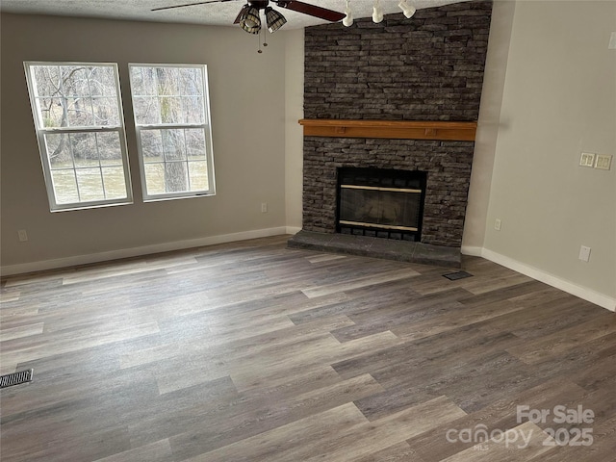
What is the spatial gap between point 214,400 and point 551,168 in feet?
11.0

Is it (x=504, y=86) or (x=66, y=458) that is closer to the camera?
(x=66, y=458)

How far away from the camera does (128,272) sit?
3.95 meters

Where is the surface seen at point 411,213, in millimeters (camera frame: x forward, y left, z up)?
(4570, -1174, 202)

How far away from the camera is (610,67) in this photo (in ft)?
10.1

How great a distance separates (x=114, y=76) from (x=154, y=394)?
3.10 meters

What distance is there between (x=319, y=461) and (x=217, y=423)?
1.88 feet

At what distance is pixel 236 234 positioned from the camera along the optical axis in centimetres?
487

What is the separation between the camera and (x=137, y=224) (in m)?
4.33

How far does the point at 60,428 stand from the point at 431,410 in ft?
6.40

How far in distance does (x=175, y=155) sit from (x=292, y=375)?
9.57 feet

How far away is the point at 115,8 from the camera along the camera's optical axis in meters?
3.30

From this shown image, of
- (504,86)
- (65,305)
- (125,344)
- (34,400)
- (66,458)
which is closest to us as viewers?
(66,458)

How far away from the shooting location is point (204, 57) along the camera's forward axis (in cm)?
421

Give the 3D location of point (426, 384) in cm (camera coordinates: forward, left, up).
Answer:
(239, -71, -91)

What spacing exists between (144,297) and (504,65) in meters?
3.95

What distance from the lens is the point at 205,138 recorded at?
447cm

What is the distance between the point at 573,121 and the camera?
3375 mm

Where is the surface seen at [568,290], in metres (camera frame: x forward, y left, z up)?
(3.55, -2.29, -0.52)

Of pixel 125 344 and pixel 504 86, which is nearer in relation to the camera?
pixel 125 344

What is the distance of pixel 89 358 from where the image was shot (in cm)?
263

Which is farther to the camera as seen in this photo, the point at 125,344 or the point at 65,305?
the point at 65,305

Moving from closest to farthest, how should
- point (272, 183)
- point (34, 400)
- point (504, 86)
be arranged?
point (34, 400) → point (504, 86) → point (272, 183)
